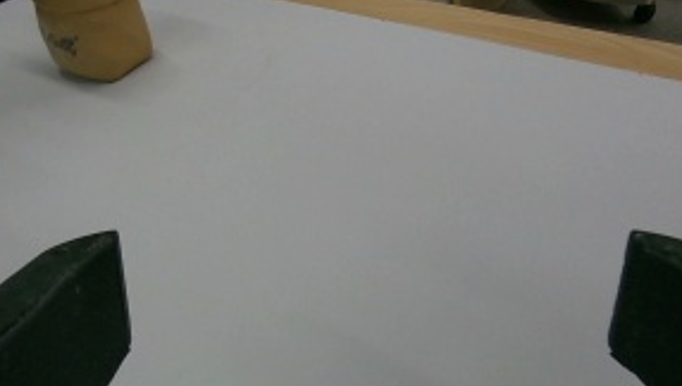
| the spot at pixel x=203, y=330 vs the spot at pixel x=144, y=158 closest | the spot at pixel x=203, y=330 |
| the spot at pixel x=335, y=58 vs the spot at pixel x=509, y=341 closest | the spot at pixel x=509, y=341 |
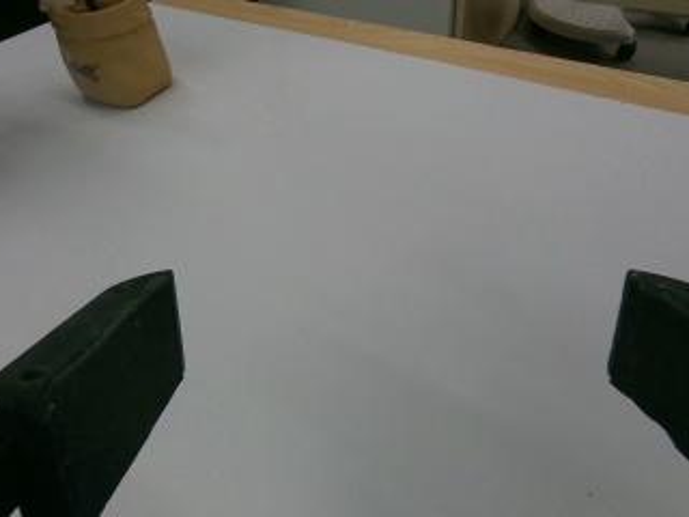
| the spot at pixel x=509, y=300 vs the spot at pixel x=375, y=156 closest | the spot at pixel x=509, y=300 |
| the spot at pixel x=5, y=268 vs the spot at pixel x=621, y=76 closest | the spot at pixel x=5, y=268 |
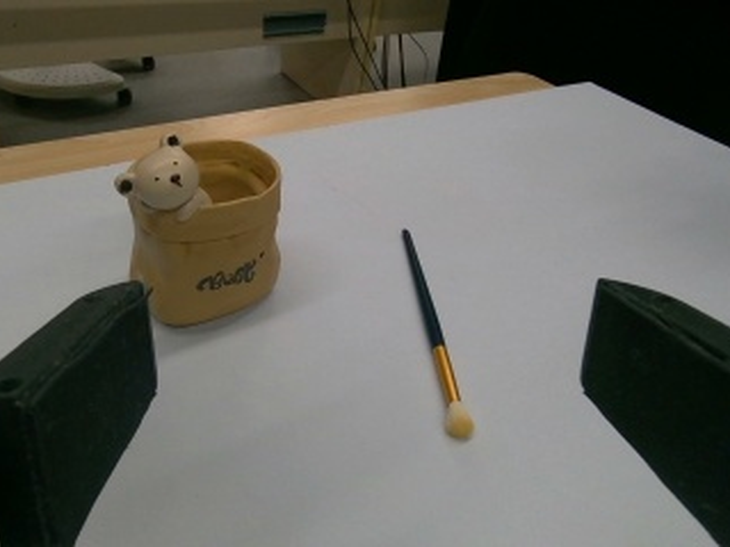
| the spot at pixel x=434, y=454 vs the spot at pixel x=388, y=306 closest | the spot at pixel x=434, y=454 |
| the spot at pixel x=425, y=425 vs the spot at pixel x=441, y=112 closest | the spot at pixel x=425, y=425 |
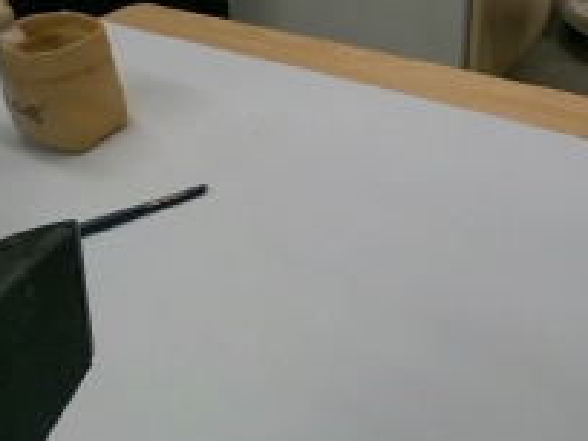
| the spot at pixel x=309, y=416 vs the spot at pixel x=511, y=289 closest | the spot at pixel x=309, y=416 |
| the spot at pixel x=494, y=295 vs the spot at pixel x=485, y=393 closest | the spot at pixel x=485, y=393 |
